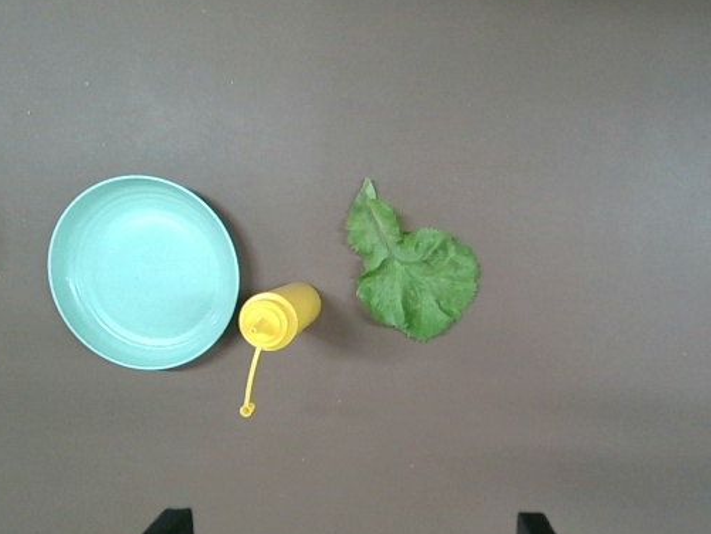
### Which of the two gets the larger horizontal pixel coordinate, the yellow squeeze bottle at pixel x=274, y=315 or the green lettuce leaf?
the green lettuce leaf

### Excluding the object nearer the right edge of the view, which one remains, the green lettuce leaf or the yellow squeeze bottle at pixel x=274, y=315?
the yellow squeeze bottle

